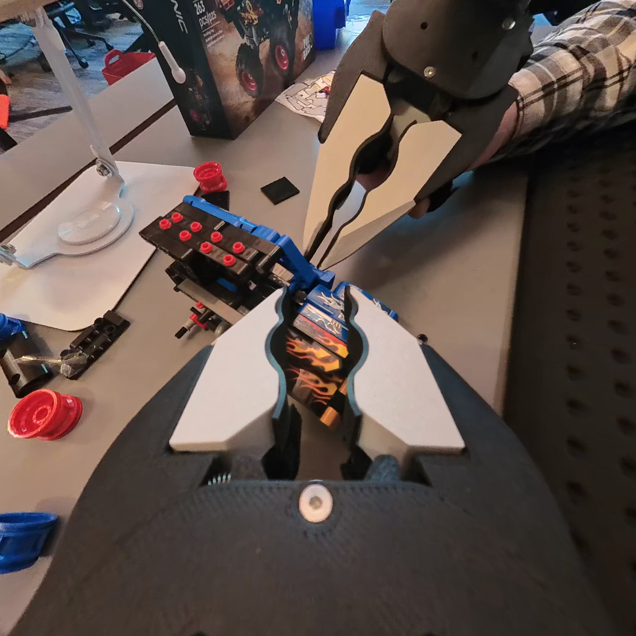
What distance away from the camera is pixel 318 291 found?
0.475ft

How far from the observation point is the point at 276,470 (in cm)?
16.2

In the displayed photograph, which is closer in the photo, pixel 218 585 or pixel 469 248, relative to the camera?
pixel 218 585

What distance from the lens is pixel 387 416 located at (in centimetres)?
6.9

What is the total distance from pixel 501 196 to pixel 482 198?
0.02 m

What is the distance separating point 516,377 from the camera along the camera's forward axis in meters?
0.17

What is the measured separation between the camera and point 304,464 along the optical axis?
6.46 inches

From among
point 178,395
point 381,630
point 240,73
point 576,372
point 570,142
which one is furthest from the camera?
point 240,73

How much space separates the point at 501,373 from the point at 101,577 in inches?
8.32

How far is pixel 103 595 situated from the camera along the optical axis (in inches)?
1.54

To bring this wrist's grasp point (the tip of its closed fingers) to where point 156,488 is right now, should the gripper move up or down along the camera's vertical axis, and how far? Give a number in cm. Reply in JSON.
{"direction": "down", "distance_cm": 5.1}

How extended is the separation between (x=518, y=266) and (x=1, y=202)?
575 millimetres

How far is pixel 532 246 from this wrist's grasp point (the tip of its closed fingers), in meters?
0.19

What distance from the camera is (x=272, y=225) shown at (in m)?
0.27

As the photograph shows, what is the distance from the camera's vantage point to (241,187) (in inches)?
11.98

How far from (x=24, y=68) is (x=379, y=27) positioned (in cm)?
450.4

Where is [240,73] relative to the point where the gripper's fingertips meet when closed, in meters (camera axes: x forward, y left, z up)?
(0.175, 0.095, 0.284)

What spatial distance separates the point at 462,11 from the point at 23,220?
449 millimetres

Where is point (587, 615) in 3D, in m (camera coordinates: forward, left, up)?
(0.040, -0.040, -0.045)

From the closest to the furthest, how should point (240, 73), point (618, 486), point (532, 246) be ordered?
point (618, 486)
point (532, 246)
point (240, 73)

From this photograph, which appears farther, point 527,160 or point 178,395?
point 527,160

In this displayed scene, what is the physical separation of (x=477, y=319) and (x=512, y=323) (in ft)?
0.08

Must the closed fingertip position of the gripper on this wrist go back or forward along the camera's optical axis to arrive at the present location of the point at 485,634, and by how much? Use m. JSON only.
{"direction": "back", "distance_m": 0.115}

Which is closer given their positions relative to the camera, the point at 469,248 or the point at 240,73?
the point at 469,248

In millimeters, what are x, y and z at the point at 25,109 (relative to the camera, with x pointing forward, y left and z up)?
(2205, 2419, 1721)

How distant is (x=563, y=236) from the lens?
209 mm

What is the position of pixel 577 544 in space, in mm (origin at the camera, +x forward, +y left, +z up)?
(121, -118, -103)
